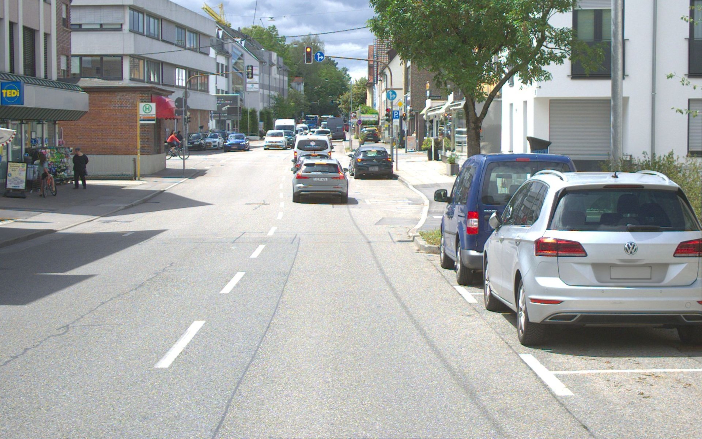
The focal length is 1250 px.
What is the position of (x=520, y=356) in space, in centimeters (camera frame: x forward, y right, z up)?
(1101, 151, -123)

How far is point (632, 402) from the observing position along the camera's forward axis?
8.77 m

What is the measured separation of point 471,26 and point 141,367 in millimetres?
14688

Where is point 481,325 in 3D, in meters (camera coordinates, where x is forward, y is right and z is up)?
(13.02, 1.38, -1.14)

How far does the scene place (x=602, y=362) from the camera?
10583 millimetres

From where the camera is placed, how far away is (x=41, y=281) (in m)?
17.5

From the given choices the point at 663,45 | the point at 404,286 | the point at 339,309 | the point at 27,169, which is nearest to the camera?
the point at 339,309

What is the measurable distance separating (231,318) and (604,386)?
4965 millimetres

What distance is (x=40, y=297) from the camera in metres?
15.3

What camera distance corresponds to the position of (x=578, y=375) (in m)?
9.98

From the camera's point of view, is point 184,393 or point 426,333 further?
point 426,333

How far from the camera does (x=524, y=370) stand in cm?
1024

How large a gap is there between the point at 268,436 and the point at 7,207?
29.8 metres

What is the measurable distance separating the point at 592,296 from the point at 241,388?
3433mm

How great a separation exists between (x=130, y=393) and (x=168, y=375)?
763 millimetres

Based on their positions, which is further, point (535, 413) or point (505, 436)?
point (535, 413)

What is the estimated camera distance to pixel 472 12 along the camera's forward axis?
22.3 meters

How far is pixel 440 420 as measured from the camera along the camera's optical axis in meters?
8.24

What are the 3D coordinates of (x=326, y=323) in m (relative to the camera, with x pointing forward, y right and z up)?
(13.13, -0.23, -1.13)

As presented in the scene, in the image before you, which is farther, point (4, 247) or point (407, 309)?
point (4, 247)

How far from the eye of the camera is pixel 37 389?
894 centimetres

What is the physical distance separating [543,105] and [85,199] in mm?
15660

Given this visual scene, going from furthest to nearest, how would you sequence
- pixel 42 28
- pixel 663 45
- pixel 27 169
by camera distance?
1. pixel 42 28
2. pixel 27 169
3. pixel 663 45
